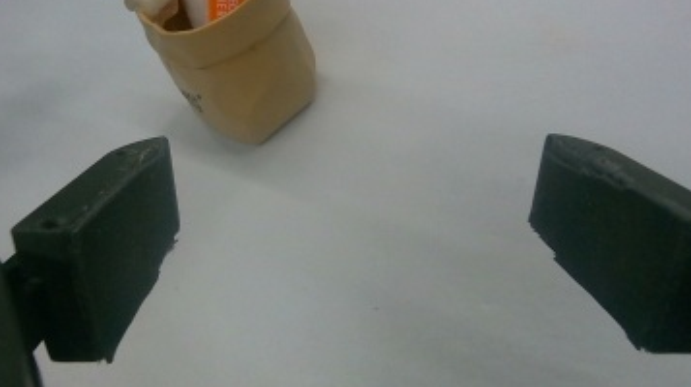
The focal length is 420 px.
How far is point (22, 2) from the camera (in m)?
0.437
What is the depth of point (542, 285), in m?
0.153
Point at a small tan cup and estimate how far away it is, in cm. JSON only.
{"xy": [239, 60], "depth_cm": 18.7}
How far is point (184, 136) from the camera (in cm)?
24.9
